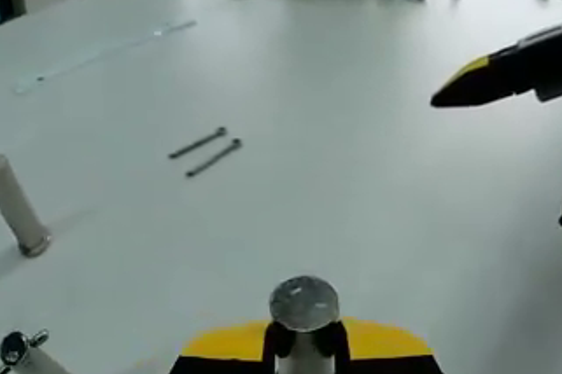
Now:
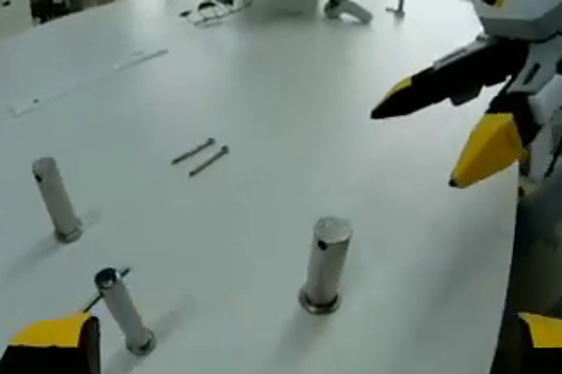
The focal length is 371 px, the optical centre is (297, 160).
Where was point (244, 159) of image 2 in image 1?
[257, 156]
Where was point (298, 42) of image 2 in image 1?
[343, 17]
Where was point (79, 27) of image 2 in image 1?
[103, 0]
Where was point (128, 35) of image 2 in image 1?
[155, 7]
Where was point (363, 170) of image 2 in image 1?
[410, 179]
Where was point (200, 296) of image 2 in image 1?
[172, 349]
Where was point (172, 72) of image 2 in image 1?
[194, 47]
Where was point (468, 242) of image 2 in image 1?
[537, 288]
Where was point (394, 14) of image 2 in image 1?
out of view
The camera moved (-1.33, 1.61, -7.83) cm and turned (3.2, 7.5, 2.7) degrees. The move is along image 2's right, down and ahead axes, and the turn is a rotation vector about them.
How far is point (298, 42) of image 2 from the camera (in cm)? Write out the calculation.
Match in image 1: (343, 17)
Lens distortion: too large to triangulate
Depth by eye ≈ 67.7 cm
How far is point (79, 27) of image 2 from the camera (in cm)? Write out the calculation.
Match in image 1: (103, 0)
Lens distortion: too large to triangulate
Depth by eye ≈ 77.7 cm
